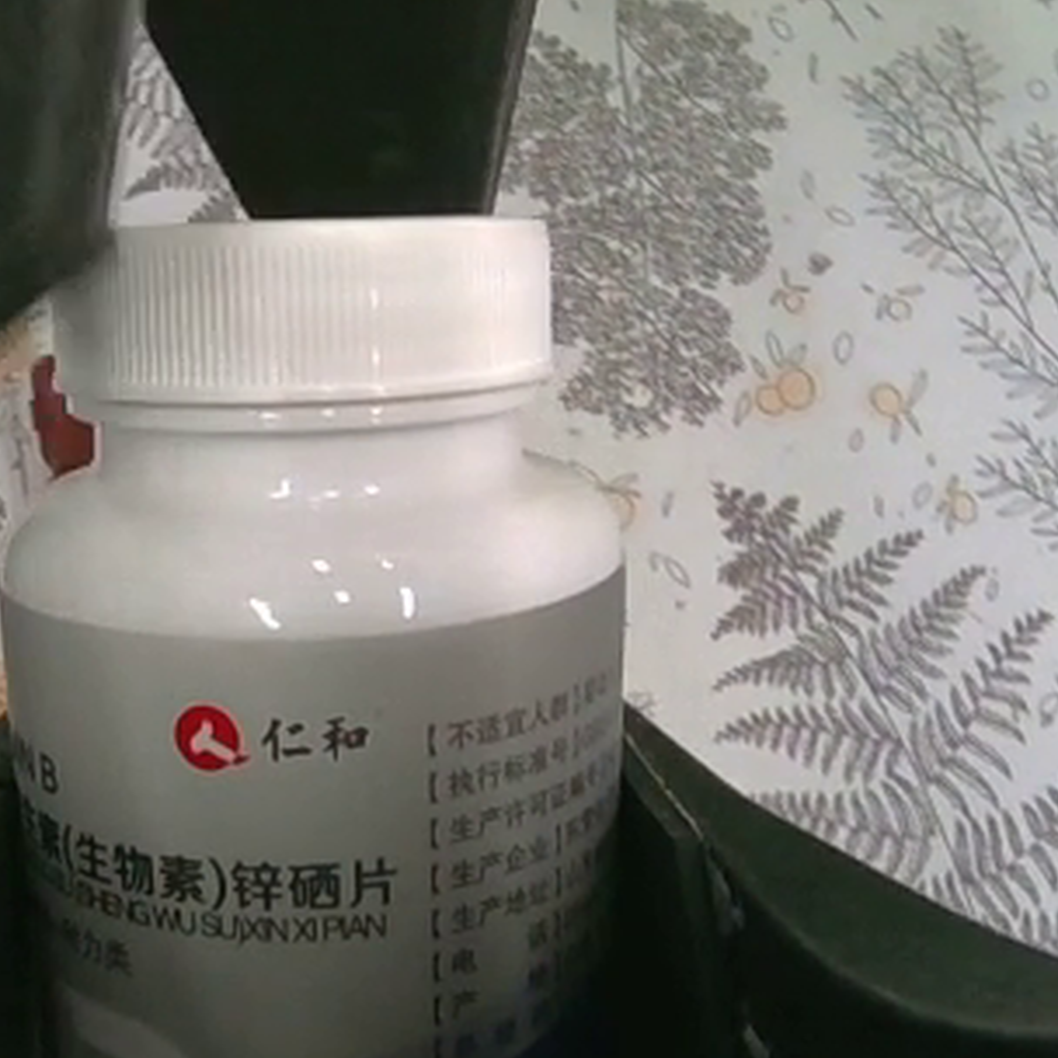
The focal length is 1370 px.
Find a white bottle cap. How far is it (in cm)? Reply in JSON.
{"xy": [321, 308], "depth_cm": 9.0}
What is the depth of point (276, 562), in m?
0.09
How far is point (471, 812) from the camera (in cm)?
9.4
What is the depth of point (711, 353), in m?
0.36
